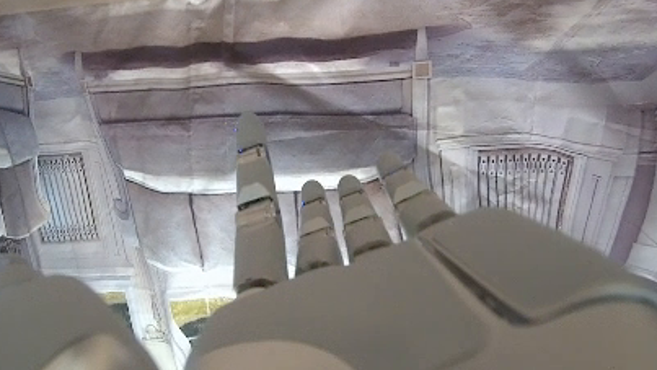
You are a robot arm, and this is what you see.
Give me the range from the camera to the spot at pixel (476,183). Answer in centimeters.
The camera is 60.0 centimeters from the spot at pixel (476,183).
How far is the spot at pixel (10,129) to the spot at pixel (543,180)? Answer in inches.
39.9 inches or so.
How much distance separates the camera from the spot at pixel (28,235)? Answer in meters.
Estimated at 0.752 meters.
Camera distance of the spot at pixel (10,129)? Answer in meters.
It's 0.708 meters away.
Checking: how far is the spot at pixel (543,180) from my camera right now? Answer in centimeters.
58.4 centimeters, roughly.
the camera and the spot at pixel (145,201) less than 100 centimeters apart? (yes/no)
Yes
